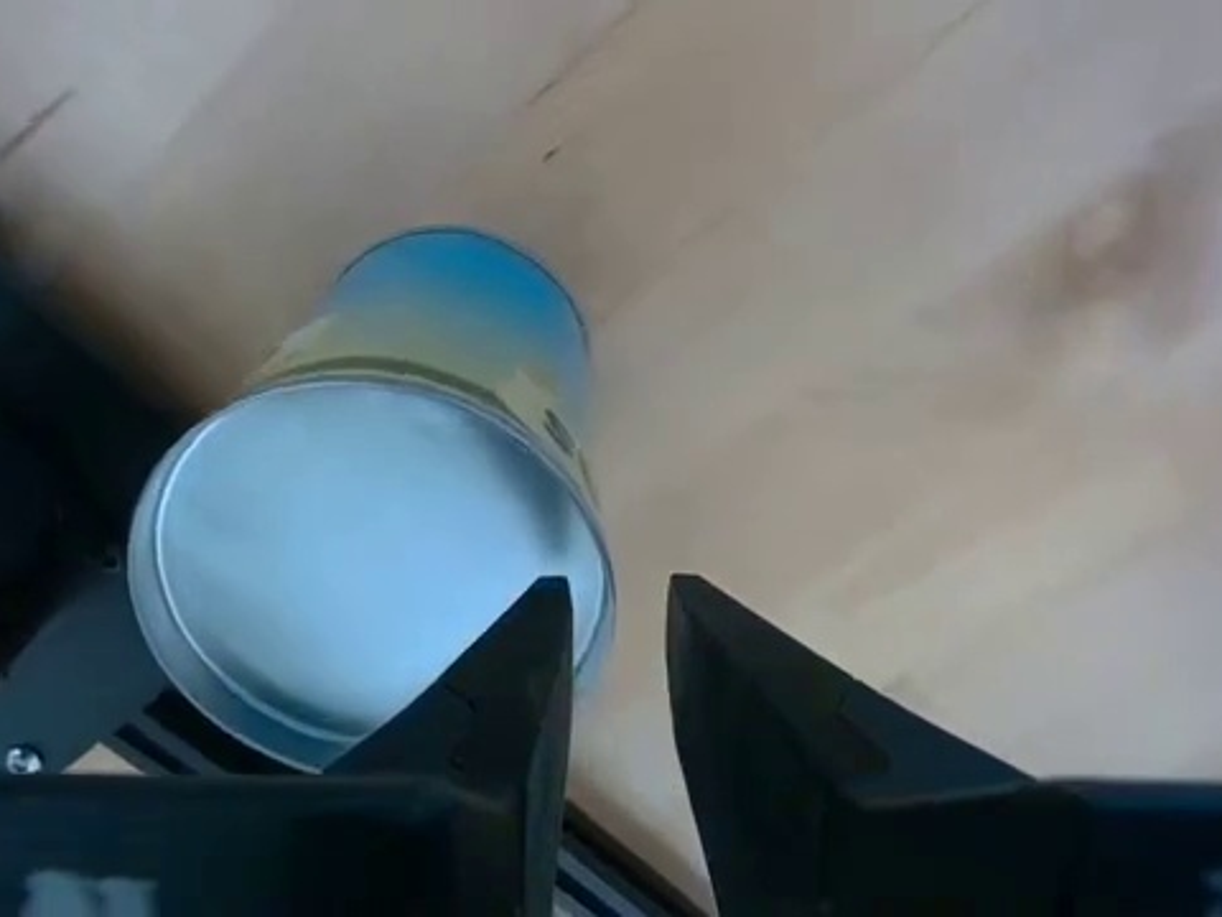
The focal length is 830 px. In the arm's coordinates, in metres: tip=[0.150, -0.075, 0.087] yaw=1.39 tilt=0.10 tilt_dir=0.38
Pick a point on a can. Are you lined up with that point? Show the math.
Can: pixel (370, 497)
Spot straight below the gripper: (602, 580)
Error right in the image ~ -0.032 m
Error up in the image ~ 0.012 m
Image right, in the arm's axes = (cos(yaw), sin(yaw)) = (cos(1.39), sin(1.39)) = (0.180, 0.984)
Image up, in the arm's axes = (-sin(yaw), cos(yaw)) = (-0.984, 0.180)
Move = error right * image right + error up * image up = -0.032 * (0.180, 0.984) + 0.012 * (-0.984, 0.180) = (-0.018, -0.029) m
Goal = tip + move = (0.150, -0.075) + (-0.018, -0.029) = (0.132, -0.104) m
Length of the move = sqrt((-0.018)**2 + (-0.029)**2) = 0.034 m
Lined up (within 0.02 m)? 0.034 >= 0.02, so no
